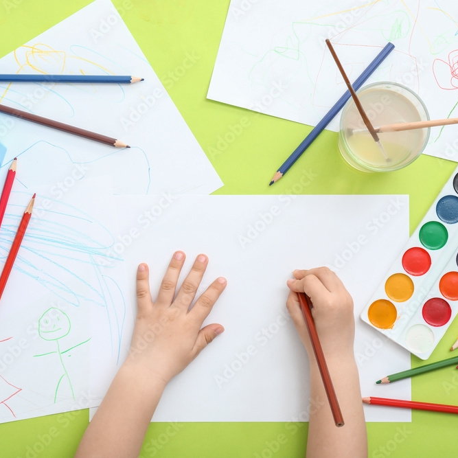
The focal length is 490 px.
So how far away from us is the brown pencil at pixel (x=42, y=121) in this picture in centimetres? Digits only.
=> 47.2
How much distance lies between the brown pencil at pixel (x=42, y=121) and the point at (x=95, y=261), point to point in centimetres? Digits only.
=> 14.6
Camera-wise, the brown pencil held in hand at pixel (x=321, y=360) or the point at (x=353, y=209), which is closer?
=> brown pencil held in hand at pixel (x=321, y=360)
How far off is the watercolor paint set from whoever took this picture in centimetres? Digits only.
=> 47.0
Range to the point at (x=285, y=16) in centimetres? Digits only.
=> 47.7
